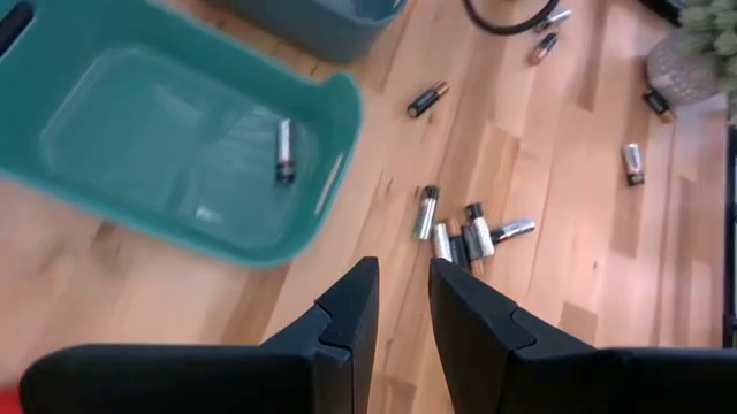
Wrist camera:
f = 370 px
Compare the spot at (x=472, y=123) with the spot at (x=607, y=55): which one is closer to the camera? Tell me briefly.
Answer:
Should be the spot at (x=472, y=123).
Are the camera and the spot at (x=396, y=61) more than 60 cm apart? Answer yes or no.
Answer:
No
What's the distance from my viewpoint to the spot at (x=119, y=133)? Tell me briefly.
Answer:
26.6 cm.
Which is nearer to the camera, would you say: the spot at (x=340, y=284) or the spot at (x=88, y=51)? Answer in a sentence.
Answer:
The nearer one is the spot at (x=340, y=284).
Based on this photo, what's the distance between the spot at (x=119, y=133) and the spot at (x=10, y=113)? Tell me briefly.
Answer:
Somewhere around 5.6 cm.
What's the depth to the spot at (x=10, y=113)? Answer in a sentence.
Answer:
It's about 22.2 cm away.
